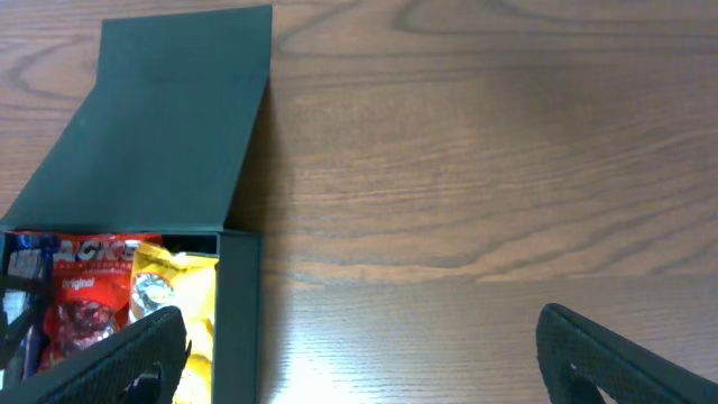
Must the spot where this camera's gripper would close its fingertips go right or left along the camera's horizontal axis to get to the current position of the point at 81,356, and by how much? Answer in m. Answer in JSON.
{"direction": "left", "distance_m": 0.052}

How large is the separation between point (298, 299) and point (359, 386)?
0.095m

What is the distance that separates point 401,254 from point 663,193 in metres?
0.233

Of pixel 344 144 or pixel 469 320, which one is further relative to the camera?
pixel 344 144

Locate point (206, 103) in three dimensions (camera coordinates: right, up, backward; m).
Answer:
(-0.145, 0.094, -0.354)

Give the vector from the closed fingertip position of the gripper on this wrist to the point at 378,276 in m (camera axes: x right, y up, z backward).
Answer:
(0.021, -0.036, -0.241)

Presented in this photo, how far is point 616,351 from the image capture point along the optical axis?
0.067 meters

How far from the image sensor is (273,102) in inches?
14.65

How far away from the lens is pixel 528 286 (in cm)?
31.8

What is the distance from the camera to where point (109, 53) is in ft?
1.328

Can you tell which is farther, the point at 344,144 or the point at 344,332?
the point at 344,144

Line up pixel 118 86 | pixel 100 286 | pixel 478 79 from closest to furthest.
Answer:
pixel 100 286
pixel 478 79
pixel 118 86

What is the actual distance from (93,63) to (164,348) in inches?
17.62

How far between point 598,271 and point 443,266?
0.431 ft

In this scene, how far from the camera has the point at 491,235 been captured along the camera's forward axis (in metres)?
0.327

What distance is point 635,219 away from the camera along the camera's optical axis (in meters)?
0.313

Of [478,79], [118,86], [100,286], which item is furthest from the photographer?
[118,86]

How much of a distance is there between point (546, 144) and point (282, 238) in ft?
0.860

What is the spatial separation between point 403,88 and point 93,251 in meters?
0.321

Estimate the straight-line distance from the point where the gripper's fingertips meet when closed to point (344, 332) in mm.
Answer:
254

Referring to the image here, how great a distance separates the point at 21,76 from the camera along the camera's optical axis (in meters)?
0.417

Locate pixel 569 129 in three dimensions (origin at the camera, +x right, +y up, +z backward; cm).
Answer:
(19.5, 6.4, -33.0)

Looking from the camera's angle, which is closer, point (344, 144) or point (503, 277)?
point (503, 277)

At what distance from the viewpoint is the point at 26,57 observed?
0.420 m

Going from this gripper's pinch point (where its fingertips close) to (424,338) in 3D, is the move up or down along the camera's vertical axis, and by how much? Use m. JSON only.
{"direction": "down", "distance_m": 0.089}

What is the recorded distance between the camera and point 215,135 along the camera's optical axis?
0.325 meters

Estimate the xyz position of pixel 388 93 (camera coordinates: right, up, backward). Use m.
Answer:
(0.033, 0.104, -0.357)
